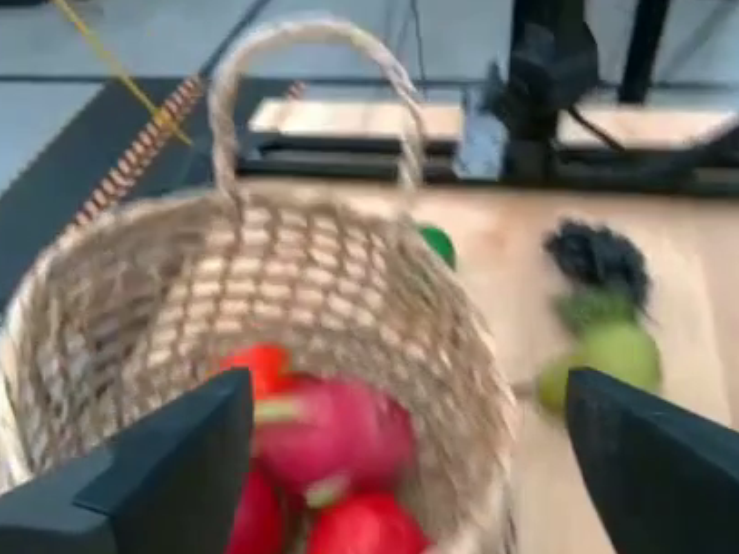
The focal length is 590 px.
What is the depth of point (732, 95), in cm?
225.3
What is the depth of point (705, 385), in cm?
48.0
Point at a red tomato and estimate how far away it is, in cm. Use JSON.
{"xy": [369, 542], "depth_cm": 34.3}
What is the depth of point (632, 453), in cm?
8.3
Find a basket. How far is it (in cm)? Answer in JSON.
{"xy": [195, 275], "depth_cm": 45.4}
